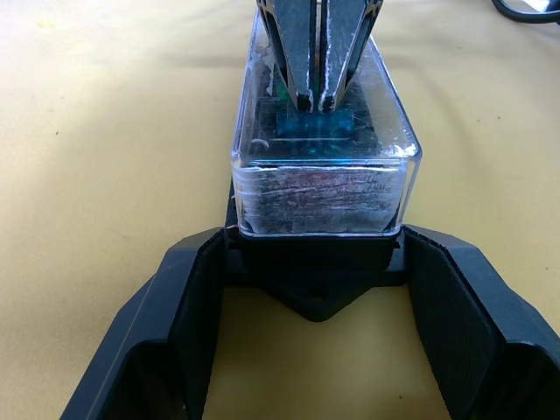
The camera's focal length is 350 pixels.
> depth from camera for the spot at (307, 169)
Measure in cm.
7.2cm.
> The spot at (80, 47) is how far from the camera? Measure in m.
0.198m.
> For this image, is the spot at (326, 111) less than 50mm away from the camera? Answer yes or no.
No.
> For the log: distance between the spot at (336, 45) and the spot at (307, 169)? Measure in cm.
2.8cm.
